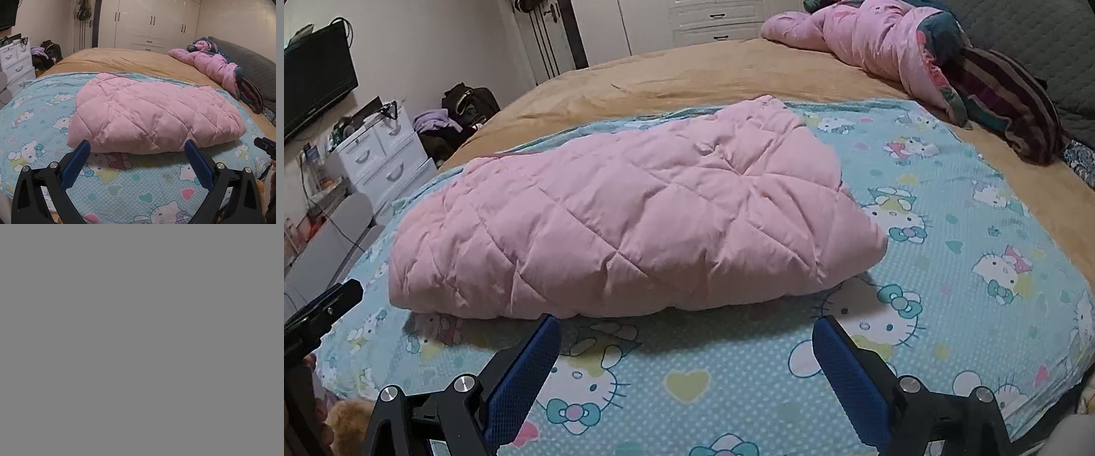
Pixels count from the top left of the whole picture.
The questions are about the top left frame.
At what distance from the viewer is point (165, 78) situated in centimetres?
68.5

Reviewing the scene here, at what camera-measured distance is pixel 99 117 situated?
0.710 ft

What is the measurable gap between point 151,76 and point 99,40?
2.27 meters

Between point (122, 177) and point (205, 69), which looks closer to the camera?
point (122, 177)

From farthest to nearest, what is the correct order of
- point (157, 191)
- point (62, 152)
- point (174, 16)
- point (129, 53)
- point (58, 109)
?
point (174, 16) > point (129, 53) > point (58, 109) > point (62, 152) > point (157, 191)

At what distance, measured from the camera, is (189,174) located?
0.758 feet

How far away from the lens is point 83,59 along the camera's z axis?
2.903ft

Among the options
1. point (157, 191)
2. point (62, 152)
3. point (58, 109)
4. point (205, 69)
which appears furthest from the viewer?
point (205, 69)

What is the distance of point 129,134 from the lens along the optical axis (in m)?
0.21

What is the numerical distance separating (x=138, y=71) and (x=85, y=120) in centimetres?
60.4

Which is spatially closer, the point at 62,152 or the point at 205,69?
the point at 62,152

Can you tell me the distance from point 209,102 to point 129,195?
13.65 inches

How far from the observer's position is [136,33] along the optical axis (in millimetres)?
2197

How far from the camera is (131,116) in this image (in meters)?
0.23

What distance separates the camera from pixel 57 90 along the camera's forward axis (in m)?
0.43

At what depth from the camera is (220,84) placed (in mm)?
916

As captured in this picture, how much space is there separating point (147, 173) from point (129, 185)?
0.05m

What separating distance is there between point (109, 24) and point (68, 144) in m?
2.71

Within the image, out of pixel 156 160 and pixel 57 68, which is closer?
pixel 156 160

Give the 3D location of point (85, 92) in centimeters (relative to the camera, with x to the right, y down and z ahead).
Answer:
(-12.4, -4.7, 25.3)

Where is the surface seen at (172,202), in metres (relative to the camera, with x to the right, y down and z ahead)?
(0.072, 0.187, 0.178)

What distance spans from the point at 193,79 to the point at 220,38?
6.039 ft

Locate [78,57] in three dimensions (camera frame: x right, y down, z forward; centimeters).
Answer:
(-58.1, -52.7, 93.1)
